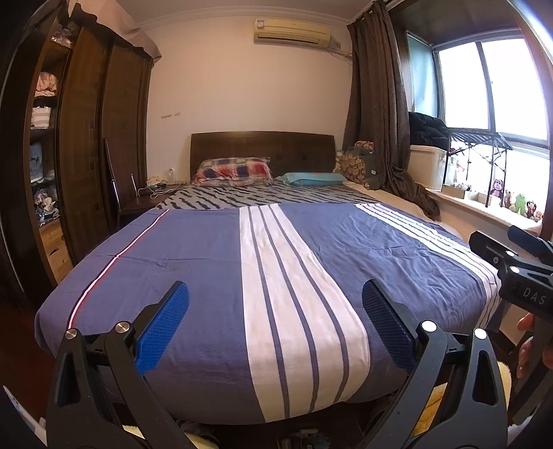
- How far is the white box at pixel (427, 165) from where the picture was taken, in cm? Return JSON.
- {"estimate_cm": 125.5}
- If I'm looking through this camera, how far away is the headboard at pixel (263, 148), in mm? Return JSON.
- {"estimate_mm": 2028}
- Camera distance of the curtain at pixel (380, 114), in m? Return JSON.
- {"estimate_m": 1.495}
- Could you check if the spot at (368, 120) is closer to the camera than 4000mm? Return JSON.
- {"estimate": true}
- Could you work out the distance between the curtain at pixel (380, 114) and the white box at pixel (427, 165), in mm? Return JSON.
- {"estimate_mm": 606}
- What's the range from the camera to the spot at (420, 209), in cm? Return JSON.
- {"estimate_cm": 120.0}
